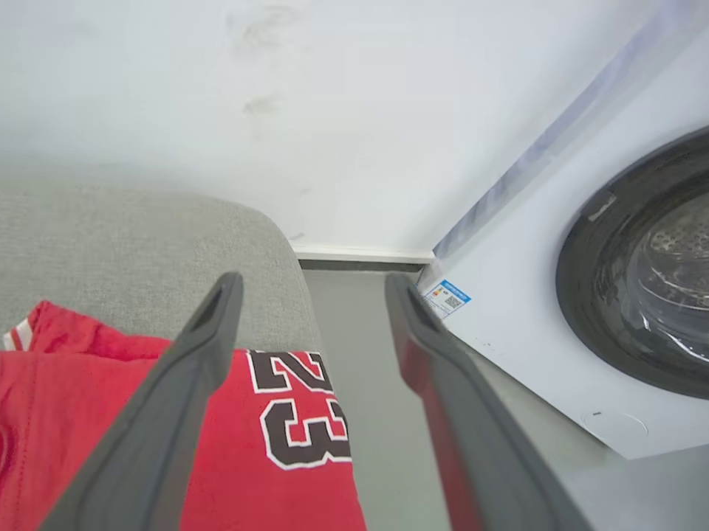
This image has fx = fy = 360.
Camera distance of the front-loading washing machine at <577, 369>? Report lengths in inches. 35.4 inches.
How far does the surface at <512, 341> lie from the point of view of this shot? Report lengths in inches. 35.4 inches.
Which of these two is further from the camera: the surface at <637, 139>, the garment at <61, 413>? The surface at <637, 139>.
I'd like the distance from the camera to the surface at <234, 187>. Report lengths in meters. 0.554 meters.
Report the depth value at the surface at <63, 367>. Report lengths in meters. 0.166 meters.
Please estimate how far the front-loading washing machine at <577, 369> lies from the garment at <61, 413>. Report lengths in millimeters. 1007 millimeters.
